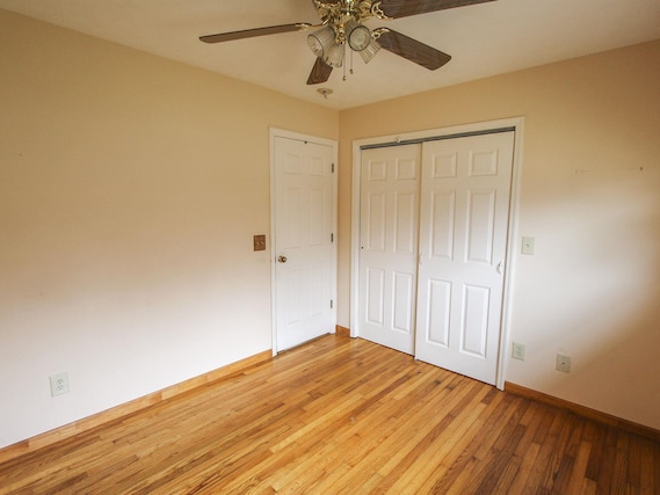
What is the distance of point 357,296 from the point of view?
352 cm

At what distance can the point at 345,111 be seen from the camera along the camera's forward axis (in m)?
3.40

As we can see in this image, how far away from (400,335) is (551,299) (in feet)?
4.41

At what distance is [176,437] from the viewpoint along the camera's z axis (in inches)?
81.0

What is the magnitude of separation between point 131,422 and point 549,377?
9.21 ft

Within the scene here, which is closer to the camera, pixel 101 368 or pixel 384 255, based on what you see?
pixel 101 368

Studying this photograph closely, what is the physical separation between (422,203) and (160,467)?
2516mm

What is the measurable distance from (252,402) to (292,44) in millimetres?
2355

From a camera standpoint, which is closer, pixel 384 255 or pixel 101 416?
pixel 101 416

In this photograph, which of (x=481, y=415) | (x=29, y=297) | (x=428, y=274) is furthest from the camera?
(x=428, y=274)

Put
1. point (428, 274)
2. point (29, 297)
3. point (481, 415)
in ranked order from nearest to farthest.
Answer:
point (29, 297) → point (481, 415) → point (428, 274)

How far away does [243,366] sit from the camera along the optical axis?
9.51ft

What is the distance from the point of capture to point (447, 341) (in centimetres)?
287

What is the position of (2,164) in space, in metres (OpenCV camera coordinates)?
(-1.66, -0.42, 1.78)

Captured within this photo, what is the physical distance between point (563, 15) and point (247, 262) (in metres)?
2.54

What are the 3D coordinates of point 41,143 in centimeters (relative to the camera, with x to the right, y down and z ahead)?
(-155, -56, 188)

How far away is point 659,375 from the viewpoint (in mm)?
1958

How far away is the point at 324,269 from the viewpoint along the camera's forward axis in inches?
138

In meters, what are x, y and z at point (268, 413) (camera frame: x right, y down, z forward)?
(-0.41, 1.10, 2.29)

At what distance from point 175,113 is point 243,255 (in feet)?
3.73

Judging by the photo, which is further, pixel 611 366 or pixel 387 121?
pixel 387 121

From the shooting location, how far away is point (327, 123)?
3363 mm

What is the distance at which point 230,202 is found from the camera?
2.69m
